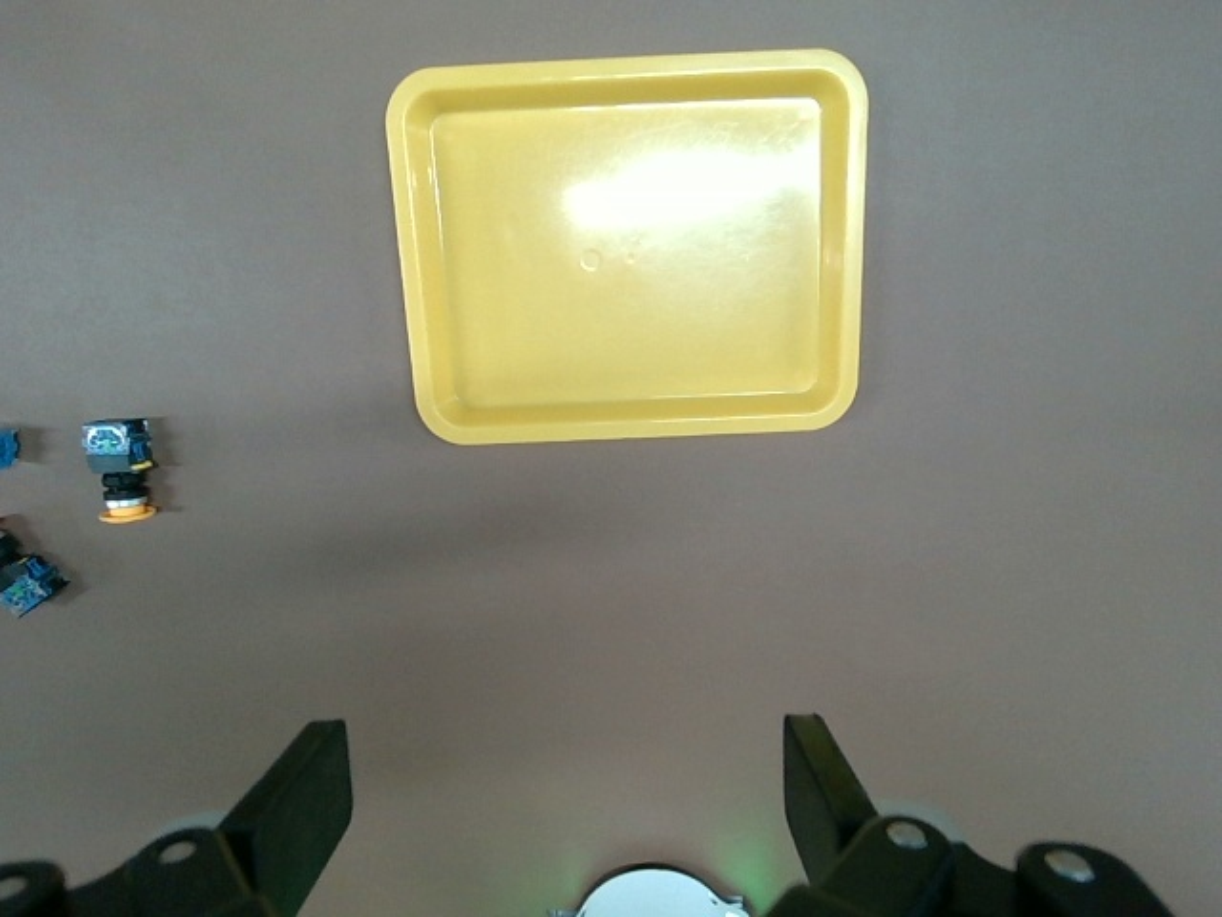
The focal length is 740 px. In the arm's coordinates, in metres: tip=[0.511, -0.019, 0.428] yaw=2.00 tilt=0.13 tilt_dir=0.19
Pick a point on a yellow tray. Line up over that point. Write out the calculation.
Yellow tray: pixel (631, 234)
Spot straight below the gripper: (613, 406)
Offset right in the picture ≈ 0.014 m
Offset up in the picture ≈ 0.128 m
Picture right, in the arm's axes = (cos(yaw), sin(yaw)) = (cos(2.00), sin(2.00)) = (-0.416, 0.909)
Picture up, in the arm's axes = (-sin(yaw), cos(yaw)) = (-0.909, -0.416)
Move = offset right * picture right + offset up * picture up = 0.014 * (-0.416, 0.909) + 0.128 * (-0.909, -0.416) = (-0.122, -0.041) m
Goal = tip + move = (0.511, -0.019) + (-0.122, -0.041) = (0.389, -0.060) m
Length of the move = sqrt((-0.122)^2 + (-0.041)^2) = 0.129 m
Already lined up (within 0.02 m)? 0.129 >= 0.02, so no
